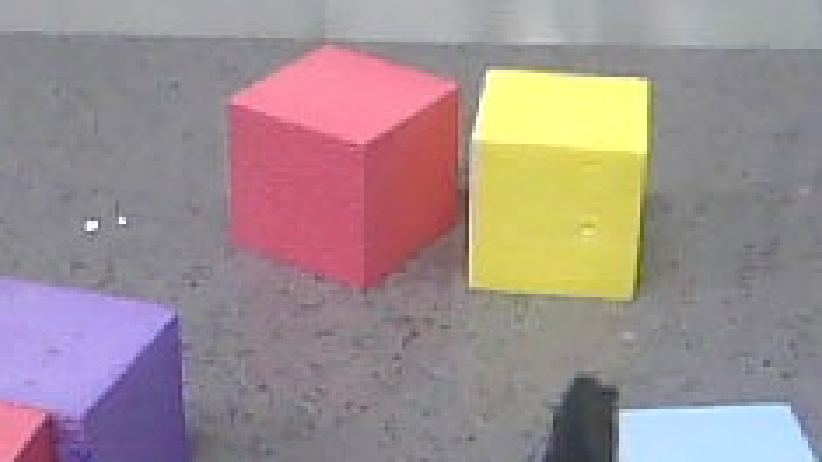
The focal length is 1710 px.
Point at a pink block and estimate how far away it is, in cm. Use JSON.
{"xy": [348, 138], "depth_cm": 58.4}
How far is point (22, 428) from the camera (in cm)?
43.0
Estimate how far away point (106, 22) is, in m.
0.799
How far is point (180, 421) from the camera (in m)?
0.503
